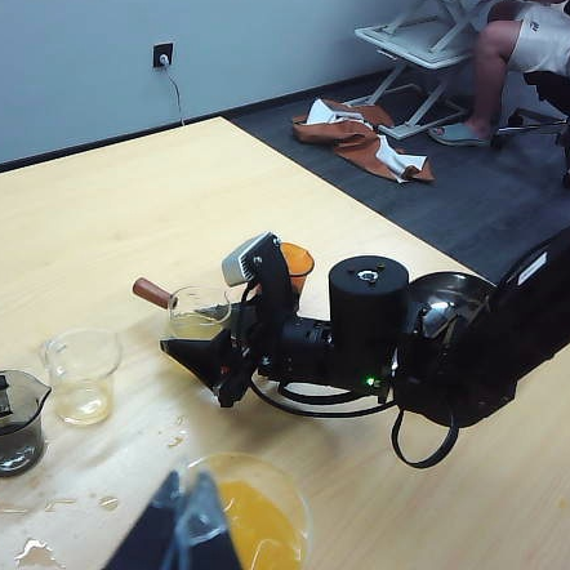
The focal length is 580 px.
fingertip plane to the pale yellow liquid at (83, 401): 32.6 cm
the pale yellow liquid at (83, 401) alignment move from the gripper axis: 13.4 cm left, then 27.8 cm down
